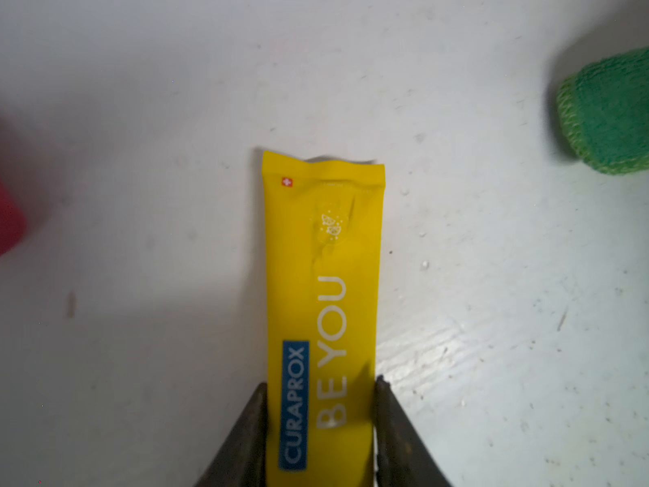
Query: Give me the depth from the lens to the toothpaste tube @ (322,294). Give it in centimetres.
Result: 8.7 centimetres, roughly.
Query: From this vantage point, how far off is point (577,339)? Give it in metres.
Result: Estimated at 0.113 metres.
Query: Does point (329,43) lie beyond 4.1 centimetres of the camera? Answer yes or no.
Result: yes
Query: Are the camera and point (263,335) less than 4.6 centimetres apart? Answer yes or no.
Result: no
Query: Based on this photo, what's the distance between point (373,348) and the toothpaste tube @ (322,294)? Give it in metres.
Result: 0.025 metres
